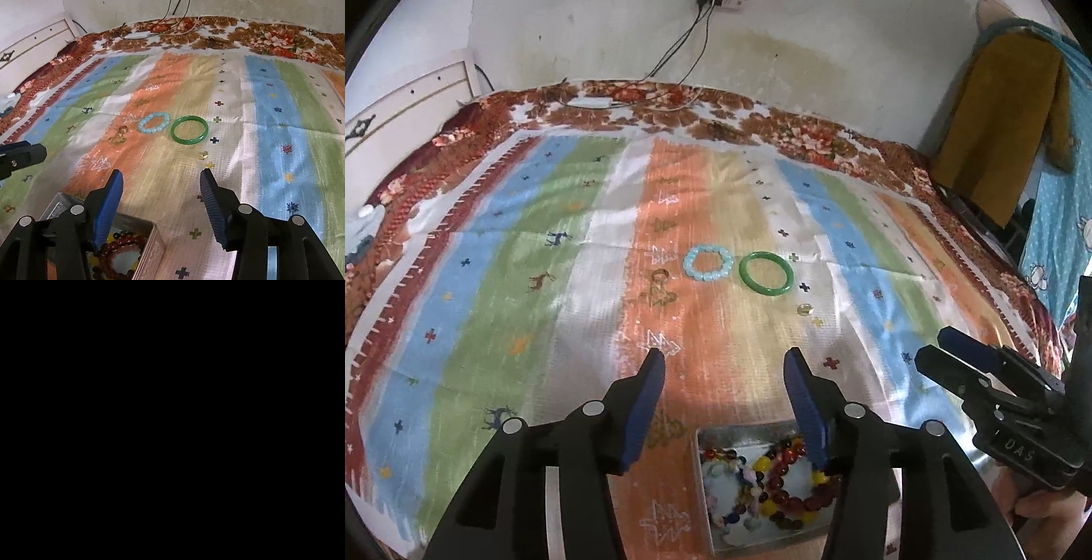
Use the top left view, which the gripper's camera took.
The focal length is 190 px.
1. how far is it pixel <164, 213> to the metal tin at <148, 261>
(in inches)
3.7 in
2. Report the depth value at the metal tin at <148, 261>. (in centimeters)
15.0 cm
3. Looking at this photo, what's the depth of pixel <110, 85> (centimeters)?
54.2 cm
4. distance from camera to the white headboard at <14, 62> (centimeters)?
67.8 cm
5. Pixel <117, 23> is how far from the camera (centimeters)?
100.5 cm
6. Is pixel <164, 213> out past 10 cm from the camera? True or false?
true
